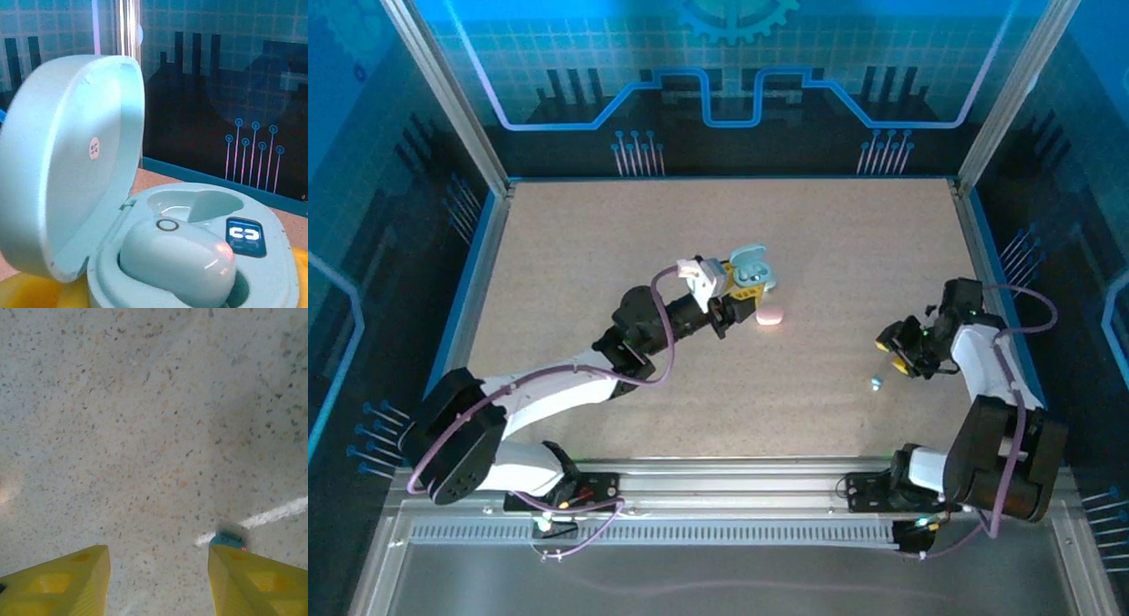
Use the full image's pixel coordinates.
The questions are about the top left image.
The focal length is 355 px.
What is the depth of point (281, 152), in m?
0.695
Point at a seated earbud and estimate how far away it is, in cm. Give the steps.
Position in the image: (175, 262)
Edges: (127, 233), (233, 284)
Span in pixels = sqrt((233 - 127)^2 + (284 - 233)^2) = 118 px
Physical span: about 1.9 cm
Distance = focal length * physical span / span in pixels = 355 * 1.9 / 118 = 5.7 cm
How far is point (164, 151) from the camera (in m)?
0.852
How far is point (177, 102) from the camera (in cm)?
78.9
